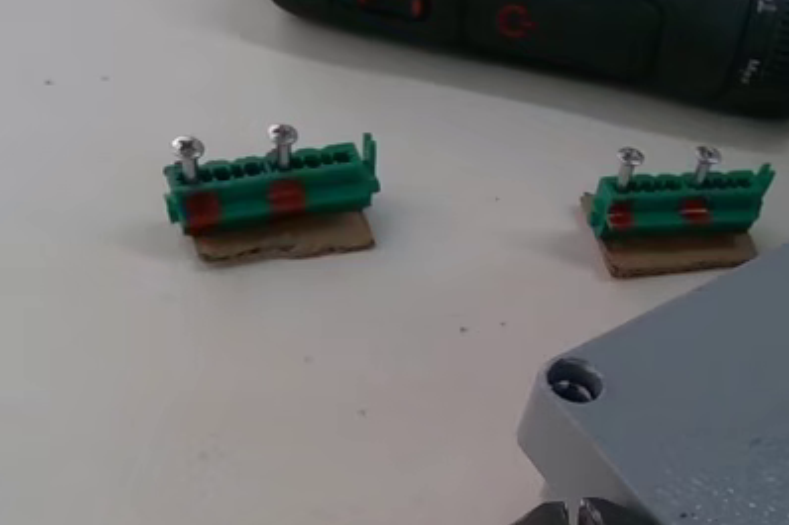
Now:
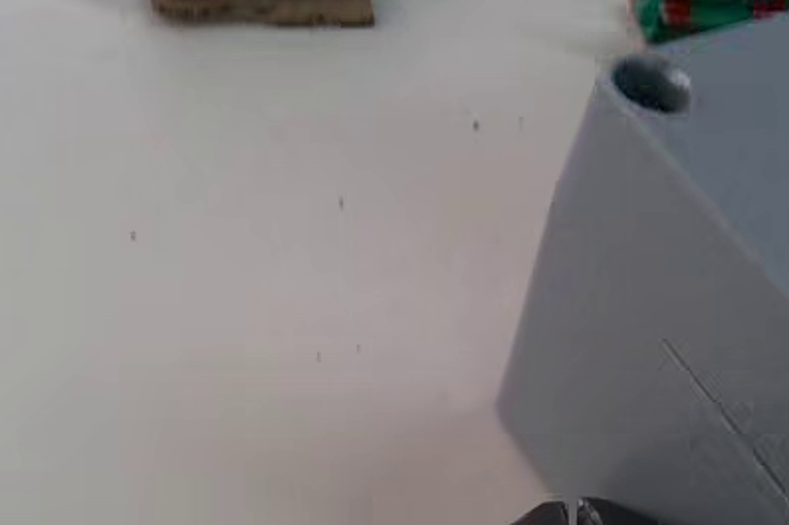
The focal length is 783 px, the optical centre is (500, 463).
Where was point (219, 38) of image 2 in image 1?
[252, 274]
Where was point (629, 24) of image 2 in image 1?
[582, 224]
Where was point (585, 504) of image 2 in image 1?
on the gripper
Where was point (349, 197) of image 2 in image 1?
[371, 408]
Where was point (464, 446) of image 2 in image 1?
out of view
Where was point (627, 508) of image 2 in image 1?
on the gripper
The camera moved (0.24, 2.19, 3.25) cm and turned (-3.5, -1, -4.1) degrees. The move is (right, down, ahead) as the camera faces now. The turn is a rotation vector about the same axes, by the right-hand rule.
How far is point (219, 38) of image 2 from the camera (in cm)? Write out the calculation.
In image 1: (252, 274)
Lens distortion: small
With the camera's turn undone = (252, 274) rotated by (3.5, 1, 4.1) degrees = (279, 207)
Shift in y = 207 - 38 = 169 px
Pixels from centre = 207 - 463 = -256 px
Depth = (focal length * move down - pixels from centre * move ahead) / shift = (783 * 2.19 - (-256) * 3.25) / 169 = (1714.77 - (-832)) / 169 = 2546.77 / 169 = 15.1 cm
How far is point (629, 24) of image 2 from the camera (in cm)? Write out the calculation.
In image 1: (582, 224)
Lens distortion: small
With the camera's turn undone = (582, 224) rotated by (3.5, 1, 4.1) degrees = (617, 177)
Shift in y = 177 - 24 = 153 px
Pixels from centre = 177 - 463 = -286 px
Depth = (focal length * move down - pixels from centre * move ahead) / shift = (783 * 2.19 - (-286) * 3.25) / 153 = (1714.77 - (-929.5)) / 153 = 2644.27 / 153 = 17.3 cm
